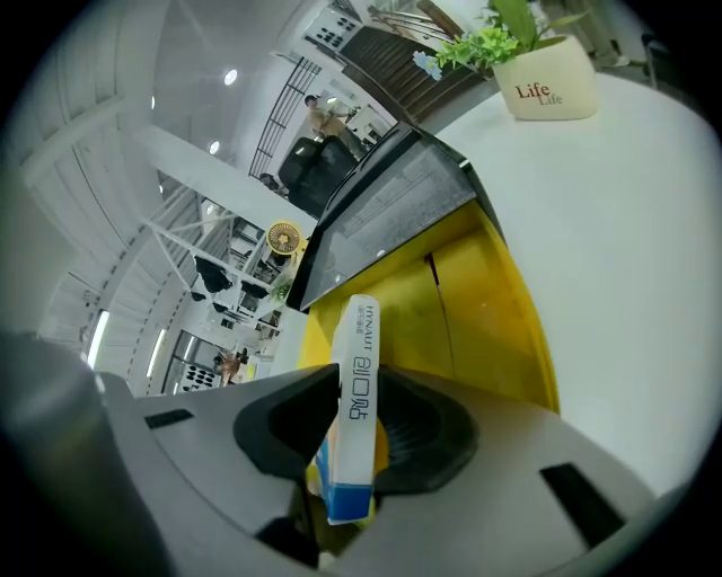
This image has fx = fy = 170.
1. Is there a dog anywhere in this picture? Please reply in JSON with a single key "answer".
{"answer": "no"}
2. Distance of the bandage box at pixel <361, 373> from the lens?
Roughly 9.4 cm from the viewpoint.
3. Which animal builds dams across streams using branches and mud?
The beaver
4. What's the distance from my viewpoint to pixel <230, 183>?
Approximately 105.7 cm.
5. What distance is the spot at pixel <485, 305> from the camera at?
About 9.3 cm from the camera.
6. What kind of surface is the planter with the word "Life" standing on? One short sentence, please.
It is standing on a smooth white tabletop.
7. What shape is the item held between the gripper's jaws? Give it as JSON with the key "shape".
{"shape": "long rectangular box"}
